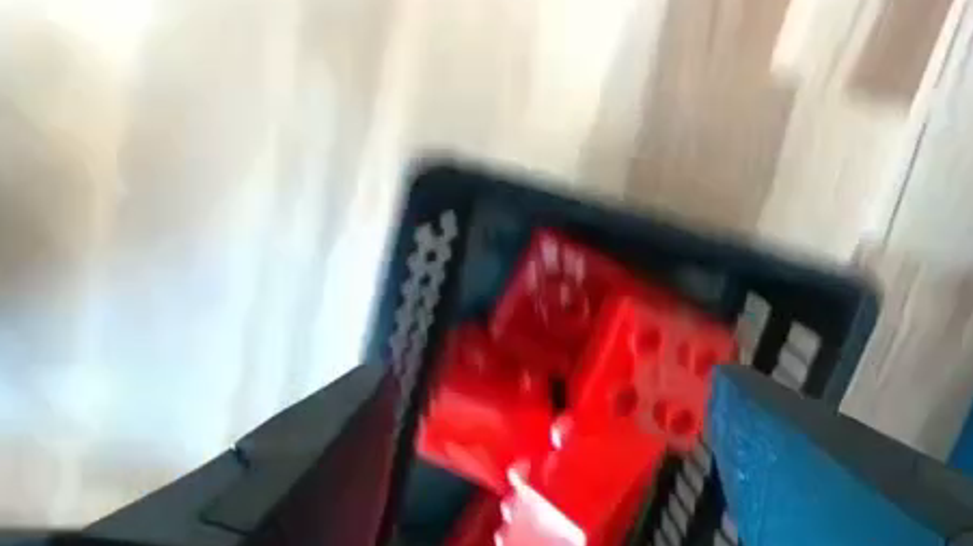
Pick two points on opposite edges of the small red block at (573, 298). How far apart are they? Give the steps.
Real span ≈ 3.5 cm
Edge pixels: (538, 365), (597, 255)
Apparent span = √((597 - 538)² + (365 - 255)²) = 125 px
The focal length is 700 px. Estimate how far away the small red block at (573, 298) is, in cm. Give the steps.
Depth = focal length · real span / apparent span = 700 · 3.5 / 125 = 19.6 cm
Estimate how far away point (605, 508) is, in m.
0.184
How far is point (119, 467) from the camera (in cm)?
23.7
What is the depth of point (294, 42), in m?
0.201
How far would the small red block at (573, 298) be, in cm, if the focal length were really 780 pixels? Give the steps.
Depth = focal length · real span / apparent span = 780 · 3.5 / 125 = 21.8 cm
